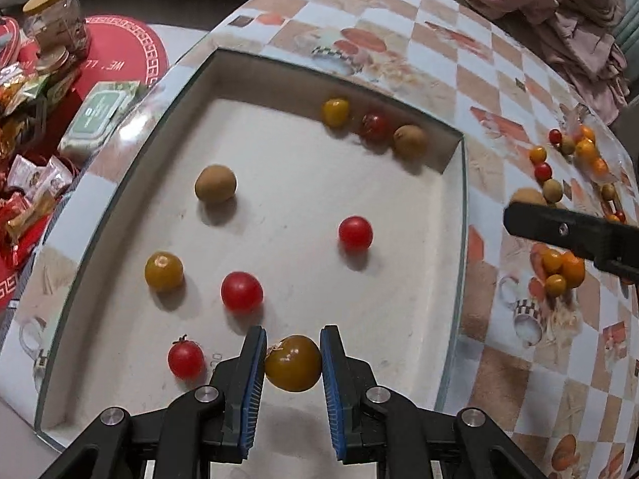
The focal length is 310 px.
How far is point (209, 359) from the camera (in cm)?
16.4
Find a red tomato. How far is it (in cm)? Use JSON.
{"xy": [242, 291], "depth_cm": 16.0}
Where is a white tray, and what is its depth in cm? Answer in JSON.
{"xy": [391, 313], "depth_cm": 18.9}
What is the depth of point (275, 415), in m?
0.159
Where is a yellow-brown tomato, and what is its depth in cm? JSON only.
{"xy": [293, 362], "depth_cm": 11.0}
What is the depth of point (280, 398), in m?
0.163
